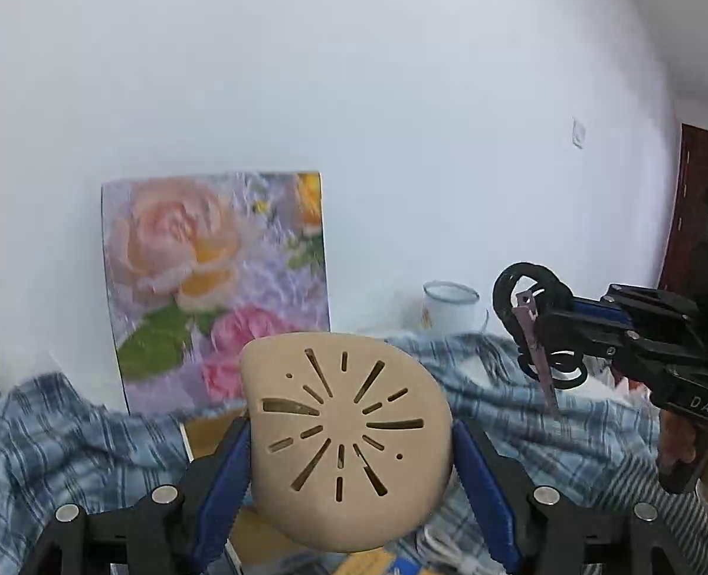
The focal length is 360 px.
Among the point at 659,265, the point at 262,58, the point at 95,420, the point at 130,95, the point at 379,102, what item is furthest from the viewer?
the point at 659,265

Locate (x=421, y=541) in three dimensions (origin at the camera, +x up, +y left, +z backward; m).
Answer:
(-0.227, -0.062, -0.265)

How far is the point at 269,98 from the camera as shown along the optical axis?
47.0 cm

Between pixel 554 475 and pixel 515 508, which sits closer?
pixel 515 508

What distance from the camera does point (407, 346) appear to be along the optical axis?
561 millimetres

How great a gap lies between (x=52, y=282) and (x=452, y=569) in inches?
22.51

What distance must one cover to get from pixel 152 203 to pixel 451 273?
0.616 metres

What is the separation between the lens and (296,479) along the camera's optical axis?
91 mm

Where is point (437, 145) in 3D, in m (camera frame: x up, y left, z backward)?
(0.282, -0.162, -0.666)

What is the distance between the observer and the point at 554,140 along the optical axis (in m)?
0.888

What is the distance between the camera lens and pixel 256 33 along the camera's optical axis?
16.62 inches

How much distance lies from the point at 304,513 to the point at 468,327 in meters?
0.599

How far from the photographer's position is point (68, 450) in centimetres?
27.1

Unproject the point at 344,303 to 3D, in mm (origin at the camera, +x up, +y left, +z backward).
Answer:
(-29, 17, -659)

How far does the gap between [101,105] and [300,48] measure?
0.299 meters

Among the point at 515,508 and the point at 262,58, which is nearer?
the point at 515,508

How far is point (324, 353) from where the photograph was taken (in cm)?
12.2

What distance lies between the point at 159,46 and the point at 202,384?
464 mm

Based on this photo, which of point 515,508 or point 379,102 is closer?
point 515,508

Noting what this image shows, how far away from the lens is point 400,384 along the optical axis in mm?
119

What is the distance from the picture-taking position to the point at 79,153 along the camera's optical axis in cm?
34.3

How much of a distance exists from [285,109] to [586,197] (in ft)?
3.602

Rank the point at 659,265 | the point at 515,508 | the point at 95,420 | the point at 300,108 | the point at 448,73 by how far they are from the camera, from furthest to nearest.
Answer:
the point at 659,265
the point at 448,73
the point at 300,108
the point at 95,420
the point at 515,508
